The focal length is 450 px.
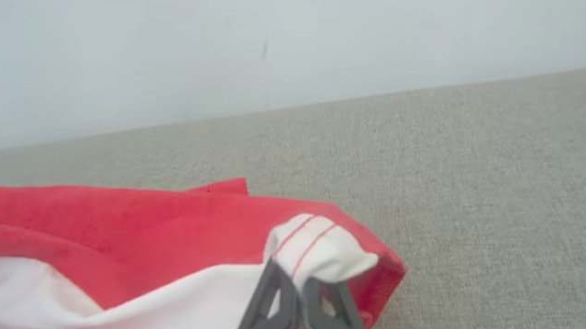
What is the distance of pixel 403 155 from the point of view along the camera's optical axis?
29.7 cm

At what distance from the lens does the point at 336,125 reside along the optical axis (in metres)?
0.356

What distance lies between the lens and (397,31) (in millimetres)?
523

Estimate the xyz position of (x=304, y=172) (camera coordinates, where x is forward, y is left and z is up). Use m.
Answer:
(0.301, -0.008, -0.006)

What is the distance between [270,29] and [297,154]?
25.8 cm

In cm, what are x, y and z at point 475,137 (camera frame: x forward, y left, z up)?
(29.9, -12.1, 1.8)

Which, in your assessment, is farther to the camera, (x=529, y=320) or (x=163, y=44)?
(x=163, y=44)

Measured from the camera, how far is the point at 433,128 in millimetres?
319

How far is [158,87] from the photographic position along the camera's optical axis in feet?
1.948

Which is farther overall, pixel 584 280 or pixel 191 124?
pixel 191 124

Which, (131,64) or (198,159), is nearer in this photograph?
(198,159)

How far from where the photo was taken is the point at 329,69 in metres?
0.553

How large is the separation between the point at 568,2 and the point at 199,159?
0.413 meters

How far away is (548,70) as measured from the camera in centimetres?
51.9

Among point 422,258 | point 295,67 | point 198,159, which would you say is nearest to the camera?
point 422,258

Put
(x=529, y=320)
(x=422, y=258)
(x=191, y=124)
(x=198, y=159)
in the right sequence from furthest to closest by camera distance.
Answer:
(x=191, y=124) → (x=198, y=159) → (x=422, y=258) → (x=529, y=320)

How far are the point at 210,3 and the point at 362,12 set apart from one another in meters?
0.165

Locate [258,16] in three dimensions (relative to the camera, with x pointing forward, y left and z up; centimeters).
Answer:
(53.3, 3.6, 15.9)

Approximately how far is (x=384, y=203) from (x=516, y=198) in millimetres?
71

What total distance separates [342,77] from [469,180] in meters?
0.320

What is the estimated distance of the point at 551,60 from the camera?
0.513m

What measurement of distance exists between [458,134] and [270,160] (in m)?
0.130

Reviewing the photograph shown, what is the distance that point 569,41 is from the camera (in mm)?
502
